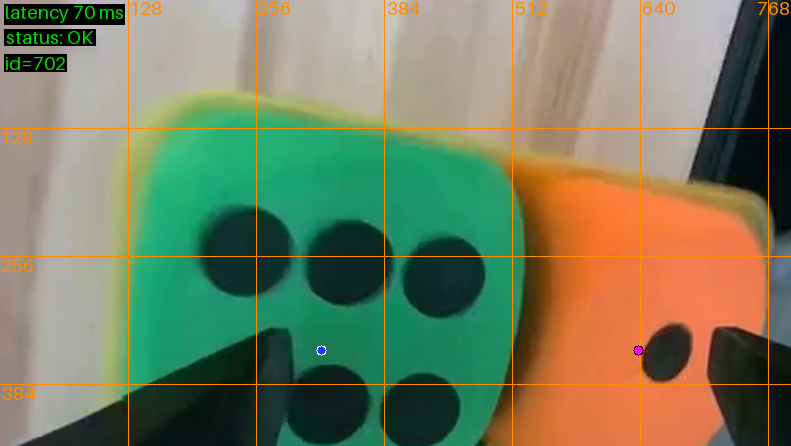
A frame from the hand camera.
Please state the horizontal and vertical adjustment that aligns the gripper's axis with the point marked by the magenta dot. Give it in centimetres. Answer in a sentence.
For a straight-on approach to the point marked by the magenta dot, shift the end effector 3.8 cm to the right and 2.1 cm down.
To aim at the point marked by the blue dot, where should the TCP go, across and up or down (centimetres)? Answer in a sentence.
Aiming the tool tip at the point marked by the blue dot without moving forward requires 3.5 cm to the left and 0.2 cm down.
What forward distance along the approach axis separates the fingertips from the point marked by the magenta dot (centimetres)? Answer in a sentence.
Only counting the approach direction, the point marked by the magenta dot is forward of the fingertip plane by 3.6 cm.
